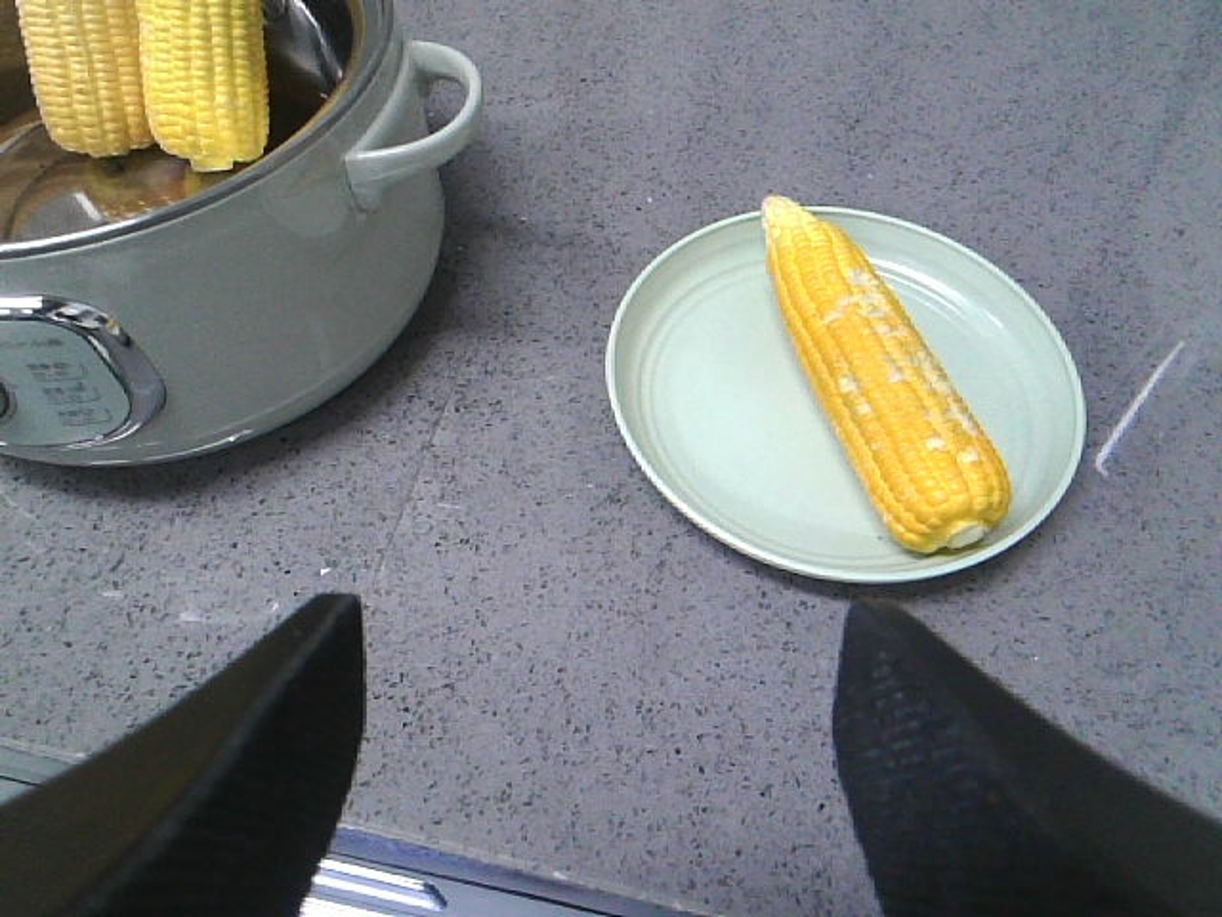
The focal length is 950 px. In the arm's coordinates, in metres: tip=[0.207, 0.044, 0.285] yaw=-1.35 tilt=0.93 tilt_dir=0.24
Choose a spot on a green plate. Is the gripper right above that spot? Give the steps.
Green plate: at (718, 415)
Spot straight below the gripper: (615, 891)
Gap right in the picture ≈ 0.043 m
Gap up in the picture ≈ 0.184 m
Picture right, in the arm's axes = (cos(yaw), sin(yaw)) = (cos(-1.35), sin(-1.35)) = (0.219, -0.976)
Picture up, in the arm's axes = (-sin(yaw), cos(yaw)) = (0.976, 0.219)
Move = gap right × picture right + gap up × picture up = 0.043 × (0.219, -0.976) + 0.184 × (0.976, 0.219) = (0.189, -0.002) m
Goal = tip + move = (0.207, 0.044) + (0.189, -0.002) = (0.396, 0.042) m
Distance to move = √(0.189² + (-0.002)²) = 0.189 m
Lined up (within 0.02 m)? 0.189 ≥ 0.02, so no
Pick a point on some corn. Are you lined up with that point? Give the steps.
Corn: at (930, 469)
Spot straight below the gripper: (615, 891)
Gap right in the picture ≈ 0.112 m
Gap up in the picture ≈ 0.134 m
Picture right, in the arm's axes = (cos(yaw), sin(yaw)) = (cos(-1.35), sin(-1.35)) = (0.219, -0.976)
Picture up, in the arm's axes = (-sin(yaw), cos(yaw)) = (0.976, 0.219)
Move = gap right × picture right + gap up × picture up = 0.112 × (0.219, -0.976) + 0.134 × (0.976, 0.219) = (0.155, -0.080) m
Goal = tip + move = (0.207, 0.044) + (0.155, -0.080) = (0.362, -0.036) m
Distance to move = √(0.155² + (-0.080)²) = 0.174 m
Lined up (within 0.02 m)? 0.174 ≥ 0.02, so no
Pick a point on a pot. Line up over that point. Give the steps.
Pot: at (184, 310)
Spot straight below the gripper: (615, 891)
Gap right in the picture ≈ -0.145 m
Gap up in the picture ≈ 0.164 m
Picture right, in the arm's axes = (cos(yaw), sin(yaw)) = (cos(-1.35), sin(-1.35)) = (0.219, -0.976)
Picture up, in the arm's axes = (-sin(yaw), cos(yaw)) = (0.976, 0.219)
Move = gap right × picture right + gap up × picture up = -0.145 × (0.219, -0.976) + 0.164 × (0.976, 0.219) = (0.128, 0.177) m
Goal = tip + move = (0.207, 0.044) + (0.128, 0.177) = (0.335, 0.221) m
Distance to move = √(0.128² + 0.177²) = 0.218 m
Lined up to begin with (within 0.02 m)? 0.218 ≥ 0.02, so no
